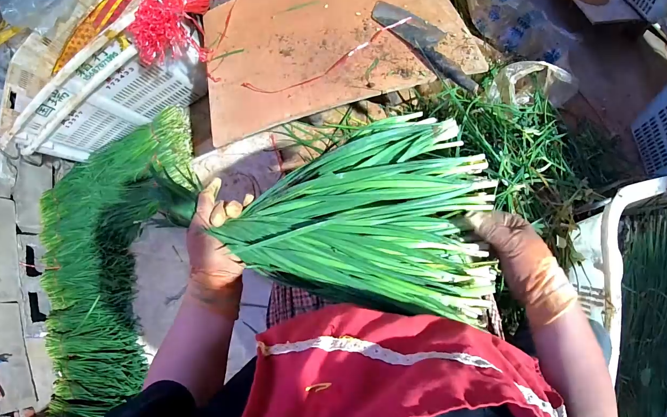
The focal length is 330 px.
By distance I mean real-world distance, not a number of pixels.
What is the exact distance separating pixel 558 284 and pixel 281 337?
267mm

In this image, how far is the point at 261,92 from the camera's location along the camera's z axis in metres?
0.610

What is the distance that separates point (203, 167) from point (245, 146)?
14.3cm

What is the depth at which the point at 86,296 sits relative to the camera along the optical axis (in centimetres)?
87.5

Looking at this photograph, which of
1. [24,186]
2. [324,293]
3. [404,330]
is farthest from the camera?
[24,186]

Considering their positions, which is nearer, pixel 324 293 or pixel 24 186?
pixel 324 293

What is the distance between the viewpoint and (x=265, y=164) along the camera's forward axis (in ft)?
2.802

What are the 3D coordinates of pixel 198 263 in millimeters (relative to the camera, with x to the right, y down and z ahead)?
(-153, 61, 349)

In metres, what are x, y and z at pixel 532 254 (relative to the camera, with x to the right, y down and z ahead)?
(0.201, 0.039, 0.285)

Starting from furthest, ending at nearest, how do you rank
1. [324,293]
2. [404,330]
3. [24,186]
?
[24,186]
[324,293]
[404,330]

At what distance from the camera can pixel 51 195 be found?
3.031ft

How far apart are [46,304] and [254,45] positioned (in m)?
1.207

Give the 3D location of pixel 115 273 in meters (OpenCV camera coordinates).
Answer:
(-0.676, 0.194, 0.855)

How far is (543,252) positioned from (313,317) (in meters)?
0.242

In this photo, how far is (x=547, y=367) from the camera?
0.249 meters

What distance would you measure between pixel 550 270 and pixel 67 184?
4.439 feet

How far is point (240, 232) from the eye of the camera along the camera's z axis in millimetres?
349

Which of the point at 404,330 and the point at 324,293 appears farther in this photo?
the point at 324,293

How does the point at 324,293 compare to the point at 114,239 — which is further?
the point at 114,239

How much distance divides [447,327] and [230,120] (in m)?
0.560

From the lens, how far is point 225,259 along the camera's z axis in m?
0.356

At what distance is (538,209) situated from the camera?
48.7 centimetres

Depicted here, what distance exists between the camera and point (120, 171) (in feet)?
2.934
